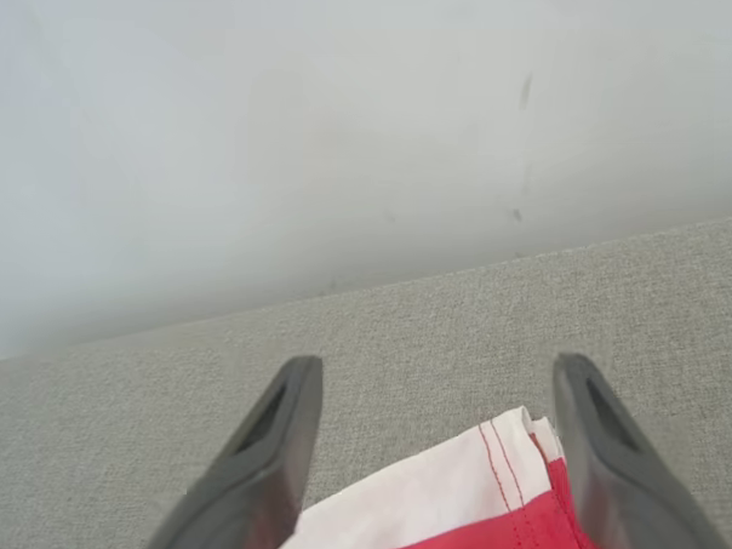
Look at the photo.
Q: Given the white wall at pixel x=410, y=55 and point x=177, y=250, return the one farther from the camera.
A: point x=177, y=250
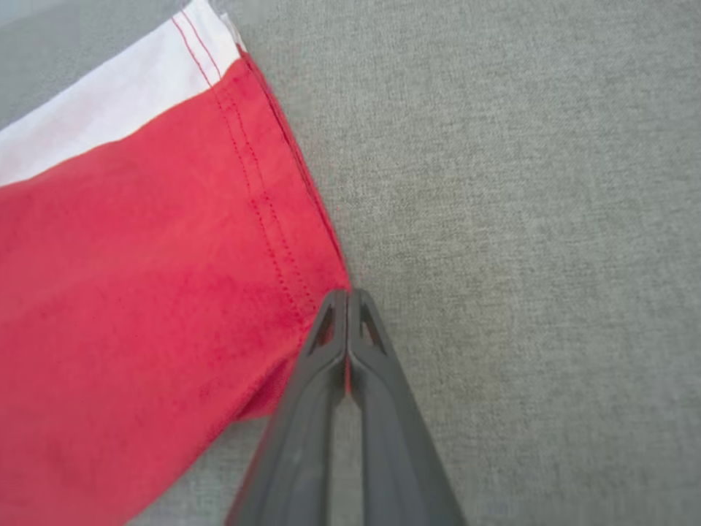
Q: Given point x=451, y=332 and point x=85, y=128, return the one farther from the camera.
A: point x=85, y=128
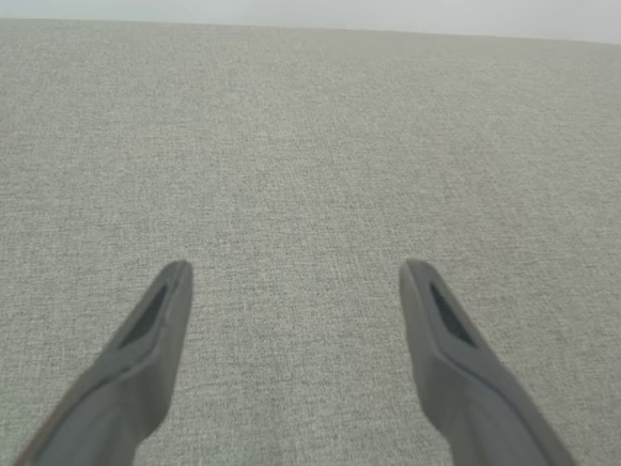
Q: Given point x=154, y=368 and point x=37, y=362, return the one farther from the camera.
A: point x=37, y=362
